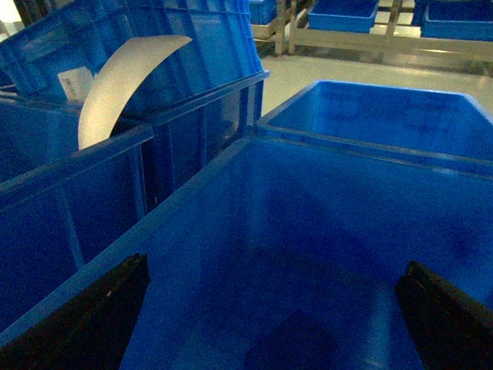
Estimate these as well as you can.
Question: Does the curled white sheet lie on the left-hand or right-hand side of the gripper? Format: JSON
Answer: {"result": "left"}

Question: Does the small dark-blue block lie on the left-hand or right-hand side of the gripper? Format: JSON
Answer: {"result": "right"}

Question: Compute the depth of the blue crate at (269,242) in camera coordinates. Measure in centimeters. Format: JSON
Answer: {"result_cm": 42.2}

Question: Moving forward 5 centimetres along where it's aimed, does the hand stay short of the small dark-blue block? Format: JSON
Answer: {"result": true}

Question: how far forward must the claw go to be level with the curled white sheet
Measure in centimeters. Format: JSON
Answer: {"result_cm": 31.2}

